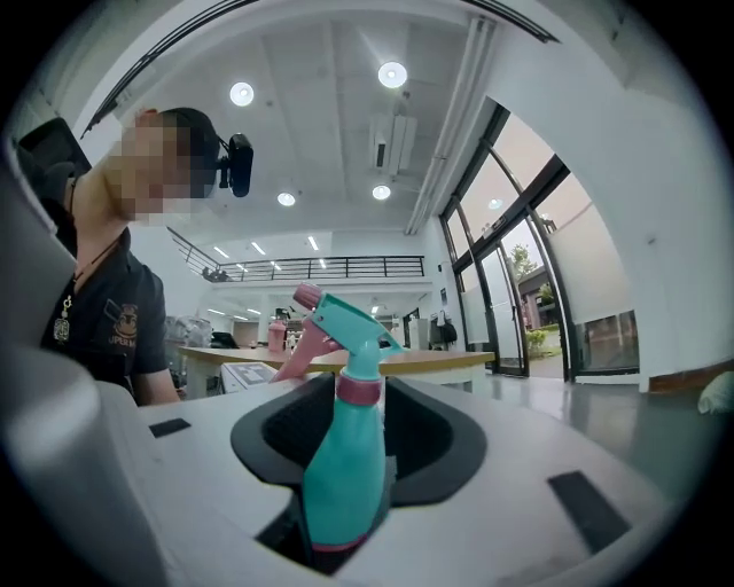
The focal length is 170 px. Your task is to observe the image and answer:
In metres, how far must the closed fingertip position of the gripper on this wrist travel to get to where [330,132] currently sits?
4.781

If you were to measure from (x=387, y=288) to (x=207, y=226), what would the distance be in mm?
6890

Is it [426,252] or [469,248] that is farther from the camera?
[426,252]

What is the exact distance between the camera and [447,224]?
14.451 feet

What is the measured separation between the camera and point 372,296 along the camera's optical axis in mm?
5233

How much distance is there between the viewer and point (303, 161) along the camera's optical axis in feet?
12.205

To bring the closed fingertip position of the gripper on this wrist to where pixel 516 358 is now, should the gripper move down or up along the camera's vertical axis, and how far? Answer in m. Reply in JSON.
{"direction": "down", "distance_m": 1.058}

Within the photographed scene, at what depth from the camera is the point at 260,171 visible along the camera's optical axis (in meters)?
3.799

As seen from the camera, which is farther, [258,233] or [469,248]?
[258,233]

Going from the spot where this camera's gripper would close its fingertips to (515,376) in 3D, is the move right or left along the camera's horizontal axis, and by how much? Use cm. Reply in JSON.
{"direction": "right", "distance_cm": 250.0}

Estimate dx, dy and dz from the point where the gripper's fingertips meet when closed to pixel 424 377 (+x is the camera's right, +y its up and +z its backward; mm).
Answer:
(176, -183, -317)

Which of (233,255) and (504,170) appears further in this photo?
(233,255)

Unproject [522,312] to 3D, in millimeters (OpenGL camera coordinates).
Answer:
(2505, -344, -2132)

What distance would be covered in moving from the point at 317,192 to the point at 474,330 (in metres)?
5.569

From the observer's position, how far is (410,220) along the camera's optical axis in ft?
16.785

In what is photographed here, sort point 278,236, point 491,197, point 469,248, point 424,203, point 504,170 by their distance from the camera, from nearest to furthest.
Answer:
point 504,170 → point 491,197 → point 469,248 → point 424,203 → point 278,236

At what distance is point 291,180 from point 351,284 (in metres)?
3.492

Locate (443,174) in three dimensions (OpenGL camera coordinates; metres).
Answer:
(1.930, 2.768, -3.465)

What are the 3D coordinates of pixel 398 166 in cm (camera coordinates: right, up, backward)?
(93.2, 319.9, -386.7)

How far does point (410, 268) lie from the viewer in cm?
541.1

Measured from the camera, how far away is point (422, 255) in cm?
548.2

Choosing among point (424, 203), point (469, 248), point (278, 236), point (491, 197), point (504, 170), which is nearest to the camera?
point (504, 170)

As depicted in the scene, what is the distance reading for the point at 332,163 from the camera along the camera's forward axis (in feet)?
12.686

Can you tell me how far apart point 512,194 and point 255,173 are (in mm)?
5953

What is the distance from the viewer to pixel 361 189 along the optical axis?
4716 millimetres

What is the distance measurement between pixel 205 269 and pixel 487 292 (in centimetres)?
912.5

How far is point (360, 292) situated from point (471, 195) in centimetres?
379.6
